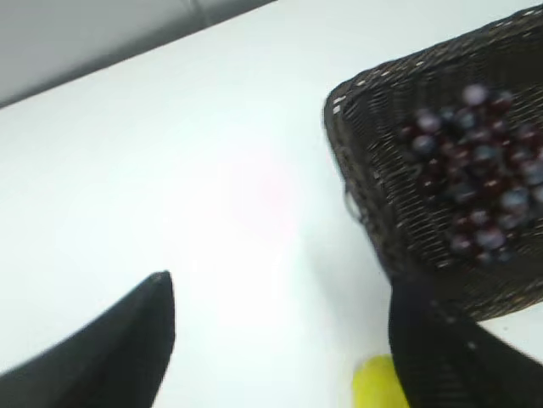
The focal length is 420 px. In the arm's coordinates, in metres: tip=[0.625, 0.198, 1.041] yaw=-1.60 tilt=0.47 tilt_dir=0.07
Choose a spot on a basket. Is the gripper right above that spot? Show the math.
Basket: pixel (498, 55)
Going straight down, the gripper lands at: (291, 260)
Offset right in the image ≈ 0.182 m
Offset up in the image ≈ 0.184 m
Image right, in the arm's axes = (cos(yaw), sin(yaw)) = (cos(-1.60), sin(-1.60)) = (-0.029, -1.000)
Image up, in the arm's axes = (-sin(yaw), cos(yaw)) = (1.000, -0.029)
Move = offset right * image right + offset up * image up = 0.182 * (-0.029, -1.000) + 0.184 * (1.000, -0.029) = (0.179, -0.187) m
Target = tip + move = (0.625, 0.198) + (0.179, -0.187) = (0.804, 0.011) m
Distance to move = sqrt(0.179^2 + (-0.187)^2) = 0.259 m
Lined up (within 0.02 m)? 0.259 >= 0.02, so no
